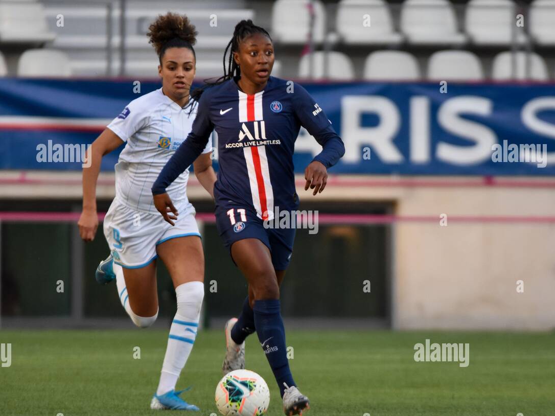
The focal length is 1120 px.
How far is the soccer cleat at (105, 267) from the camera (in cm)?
798.4
